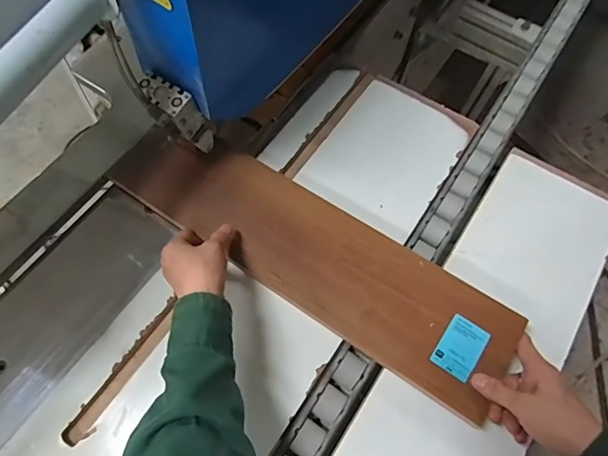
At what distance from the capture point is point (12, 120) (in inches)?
72.43

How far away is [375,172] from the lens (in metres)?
0.58

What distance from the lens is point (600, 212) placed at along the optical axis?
591 millimetres

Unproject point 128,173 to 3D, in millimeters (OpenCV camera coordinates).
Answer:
(-221, -69, 540)

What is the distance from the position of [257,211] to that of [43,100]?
184.6 centimetres

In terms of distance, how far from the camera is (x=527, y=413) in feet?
1.31

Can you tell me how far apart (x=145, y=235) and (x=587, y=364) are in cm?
145.6

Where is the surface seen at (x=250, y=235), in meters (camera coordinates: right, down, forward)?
(-0.064, 0.009, 0.515)

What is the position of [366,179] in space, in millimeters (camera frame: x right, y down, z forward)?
(80, -63, 578)

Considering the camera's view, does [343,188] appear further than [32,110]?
No

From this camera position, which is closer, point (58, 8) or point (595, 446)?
point (58, 8)

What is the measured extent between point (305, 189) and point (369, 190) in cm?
8.6

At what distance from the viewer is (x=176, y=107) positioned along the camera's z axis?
17.86 inches

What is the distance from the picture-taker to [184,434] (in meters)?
0.32

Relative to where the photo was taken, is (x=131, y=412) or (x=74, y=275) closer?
(x=131, y=412)

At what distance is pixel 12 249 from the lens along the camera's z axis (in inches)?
20.53

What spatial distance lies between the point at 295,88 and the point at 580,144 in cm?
171.8

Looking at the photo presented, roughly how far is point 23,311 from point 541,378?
0.54m

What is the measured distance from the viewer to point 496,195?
1.947ft

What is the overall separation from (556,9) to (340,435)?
0.79 metres

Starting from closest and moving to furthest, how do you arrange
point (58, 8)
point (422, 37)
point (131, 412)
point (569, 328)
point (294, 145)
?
point (58, 8), point (131, 412), point (569, 328), point (294, 145), point (422, 37)

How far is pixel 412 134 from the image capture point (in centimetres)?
61.2

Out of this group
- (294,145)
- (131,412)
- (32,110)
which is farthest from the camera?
(32,110)
